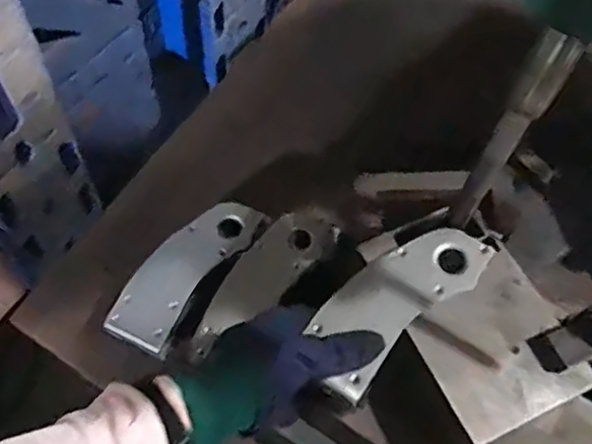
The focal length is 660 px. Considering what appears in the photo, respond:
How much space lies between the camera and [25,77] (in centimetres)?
70.7

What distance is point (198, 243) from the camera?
2.112ft

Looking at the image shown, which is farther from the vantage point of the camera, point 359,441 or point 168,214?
point 168,214

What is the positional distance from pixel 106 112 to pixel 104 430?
75.5cm

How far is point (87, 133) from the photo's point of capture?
1.063 m

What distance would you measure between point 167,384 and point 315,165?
1.328ft

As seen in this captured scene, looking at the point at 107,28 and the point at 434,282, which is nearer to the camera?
the point at 434,282

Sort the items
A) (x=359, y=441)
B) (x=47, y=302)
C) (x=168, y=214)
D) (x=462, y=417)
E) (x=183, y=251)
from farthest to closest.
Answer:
(x=168, y=214) > (x=47, y=302) > (x=183, y=251) > (x=359, y=441) > (x=462, y=417)

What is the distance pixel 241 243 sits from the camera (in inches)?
25.67

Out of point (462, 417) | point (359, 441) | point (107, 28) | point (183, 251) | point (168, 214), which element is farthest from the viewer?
point (107, 28)

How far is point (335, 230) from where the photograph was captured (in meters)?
0.661

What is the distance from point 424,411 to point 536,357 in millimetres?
99

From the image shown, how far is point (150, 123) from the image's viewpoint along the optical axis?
120.1 cm

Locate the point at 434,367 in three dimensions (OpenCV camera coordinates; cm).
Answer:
(10.6, 11.2, 51.7)

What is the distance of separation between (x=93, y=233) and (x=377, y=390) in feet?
1.250

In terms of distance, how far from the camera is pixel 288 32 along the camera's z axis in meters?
0.821

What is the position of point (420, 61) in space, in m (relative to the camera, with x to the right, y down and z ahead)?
(0.155, -0.200, 0.824)

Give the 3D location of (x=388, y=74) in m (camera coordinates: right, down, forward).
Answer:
(0.115, -0.185, 0.827)

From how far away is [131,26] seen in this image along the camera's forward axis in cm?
100.4

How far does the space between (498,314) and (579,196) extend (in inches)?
11.75

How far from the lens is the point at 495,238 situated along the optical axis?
58.0cm

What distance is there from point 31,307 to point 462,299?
17.61 inches

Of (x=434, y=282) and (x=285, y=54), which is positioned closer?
(x=434, y=282)
